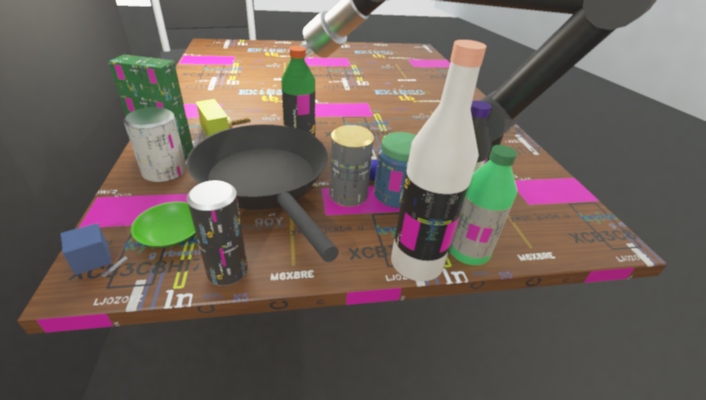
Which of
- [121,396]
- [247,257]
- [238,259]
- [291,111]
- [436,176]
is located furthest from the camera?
[121,396]

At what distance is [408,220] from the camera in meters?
0.466

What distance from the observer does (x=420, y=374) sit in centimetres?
104.0

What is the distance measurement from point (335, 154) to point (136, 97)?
363mm

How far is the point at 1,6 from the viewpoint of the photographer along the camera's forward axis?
2.375ft

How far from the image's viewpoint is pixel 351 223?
59.8 cm

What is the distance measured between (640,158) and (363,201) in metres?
2.203

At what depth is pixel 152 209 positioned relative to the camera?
563mm

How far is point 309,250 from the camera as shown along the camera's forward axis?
54.6 cm

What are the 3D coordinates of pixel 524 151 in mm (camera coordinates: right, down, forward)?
(378, -107, 826)

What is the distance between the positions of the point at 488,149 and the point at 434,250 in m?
0.181

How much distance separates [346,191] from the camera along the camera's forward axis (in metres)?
0.607

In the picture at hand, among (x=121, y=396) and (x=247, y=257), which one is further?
(x=121, y=396)

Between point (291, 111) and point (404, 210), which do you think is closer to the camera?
point (404, 210)

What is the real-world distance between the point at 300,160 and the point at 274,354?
0.622 metres

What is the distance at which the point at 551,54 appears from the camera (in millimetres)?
491

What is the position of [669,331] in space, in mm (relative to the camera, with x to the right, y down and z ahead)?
(1023, 423, 1208)

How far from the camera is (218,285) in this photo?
1.577 feet

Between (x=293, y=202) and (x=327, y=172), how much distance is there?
177mm

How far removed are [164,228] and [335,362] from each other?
0.686m

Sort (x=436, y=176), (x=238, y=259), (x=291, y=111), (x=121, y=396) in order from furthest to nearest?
1. (x=121, y=396)
2. (x=291, y=111)
3. (x=238, y=259)
4. (x=436, y=176)

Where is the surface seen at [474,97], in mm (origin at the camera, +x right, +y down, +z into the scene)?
(344, -287, 1054)

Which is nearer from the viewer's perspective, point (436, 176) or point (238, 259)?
point (436, 176)
